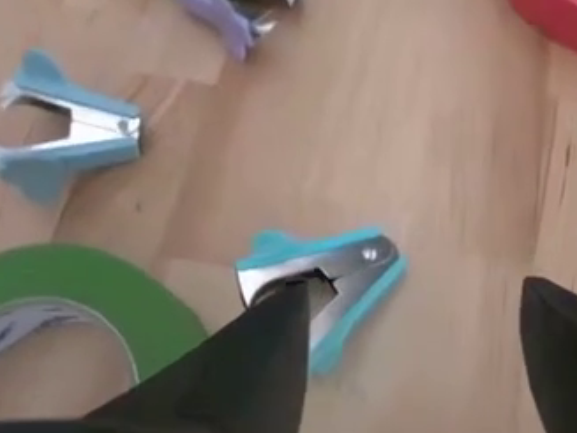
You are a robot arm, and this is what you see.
<question>More than 10 cm between the camera and the spot at <346, 66>? Answer in JSON.</question>
<answer>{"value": true}</answer>
<question>What is the distance between the spot at <260, 281> and the spot at <30, 167>, measured point to point? [cm] Round it. Answer in JSON.</question>
<answer>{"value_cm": 10}</answer>
<question>Not the pixel distance, the real one: how far is the spot at <346, 66> from the spot at <567, 177>? [cm] Round it. Answer in JSON.</question>
<answer>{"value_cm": 10}</answer>
<question>Tell me the distance from the viewpoint to the spot at <442, 204>. [cm] Round it. Answer in JSON.</question>
<answer>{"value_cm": 21}</answer>
<question>Give me the depth of the spot at <260, 281>. [cm] Round it. Answer in JSON.</question>
<answer>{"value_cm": 20}</answer>
<question>The spot at <274, 338> vs the spot at <567, 177>: is the first one farther from the camera? Answer in JSON.</question>
<answer>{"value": false}</answer>
